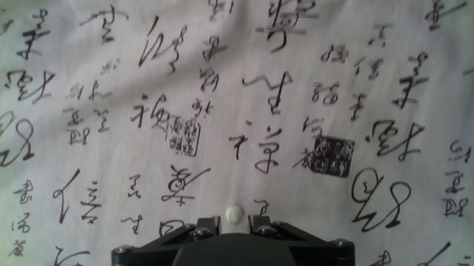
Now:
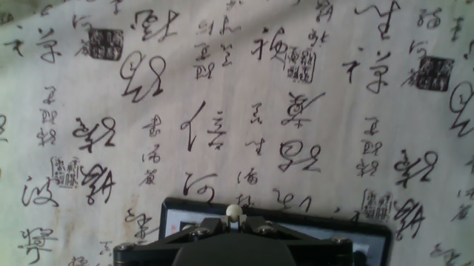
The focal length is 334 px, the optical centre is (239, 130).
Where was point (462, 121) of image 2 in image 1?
[367, 213]
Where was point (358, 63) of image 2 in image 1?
[245, 139]
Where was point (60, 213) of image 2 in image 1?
out of view
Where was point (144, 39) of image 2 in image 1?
[19, 99]
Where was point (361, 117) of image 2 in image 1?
[249, 198]
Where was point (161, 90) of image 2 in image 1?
[31, 154]
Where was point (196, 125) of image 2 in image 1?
[69, 194]
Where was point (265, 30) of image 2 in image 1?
[144, 97]
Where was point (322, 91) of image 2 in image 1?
[207, 167]
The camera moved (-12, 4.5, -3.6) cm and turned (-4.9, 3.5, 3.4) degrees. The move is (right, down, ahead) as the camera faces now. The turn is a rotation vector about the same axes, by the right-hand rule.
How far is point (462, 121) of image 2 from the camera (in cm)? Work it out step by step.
Same point in image 1: (367, 213)
Lens distortion: small
Without the rotation = (367, 213) rotated by (4.9, -3.5, -3.4) degrees = (346, 175)
Parallax in x = 346 - 462 = -116 px
Pixels from centre = 346 - 239 = 107 px
Depth = (focal length * move right - pixels from centre * move ahead) / parallax = (334 * (-12) - 107 * (-3.6)) / (-116) = (-4008 - (-385.2)) / (-116) = -3622.8 / (-116) = 31.2 cm
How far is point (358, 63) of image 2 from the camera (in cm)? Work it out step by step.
Same point in image 1: (245, 139)
Lens distortion: small
Without the rotation = (245, 139) rotated by (4.9, -3.5, -3.4) degrees = (224, 111)
Parallax in x = 224 - 358 = -134 px
Pixels from centre = 224 - 239 = -15 px
Depth = (focal length * move right - pixels from centre * move ahead) / parallax = (334 * (-12) - (-15) * (-3.6)) / (-134) = (-4008 - 54) / (-134) = -4062 / (-134) = 30.3 cm
